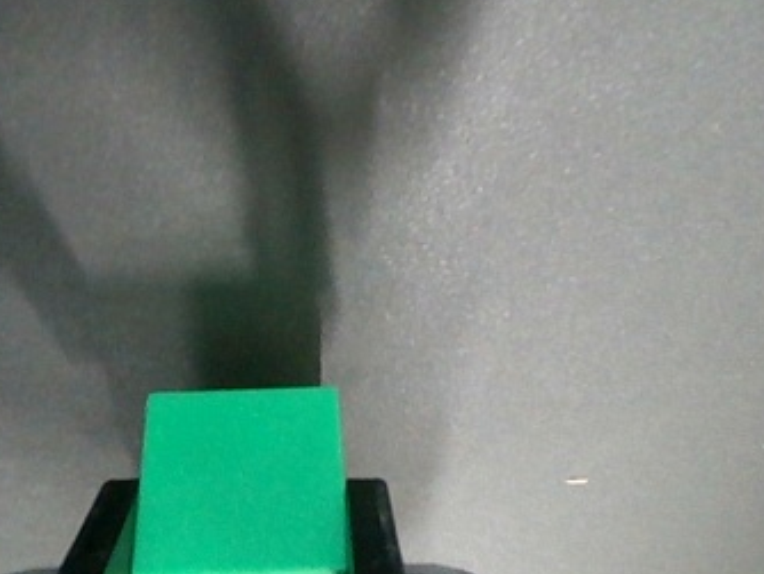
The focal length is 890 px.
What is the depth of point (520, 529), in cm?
23.0
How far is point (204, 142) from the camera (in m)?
0.140
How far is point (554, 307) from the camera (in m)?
0.171
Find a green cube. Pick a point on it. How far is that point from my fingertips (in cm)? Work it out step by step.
Where the fingertips would meet: at (246, 569), depth ≈ 16.4 cm
Green cube: at (241, 549), depth ≈ 13.2 cm
Forward = object depth - fingertip depth = 13.2 - 16.4 = -3.2 cm
Right of the fingertips ≈ 0.1 cm
Down from the fingertips ≈ -1.5 cm
Straight-line distance = √(forward² + right² + down²) = √((-3.2)² + 0.1² + (-1.5)²) = 3.5 cm
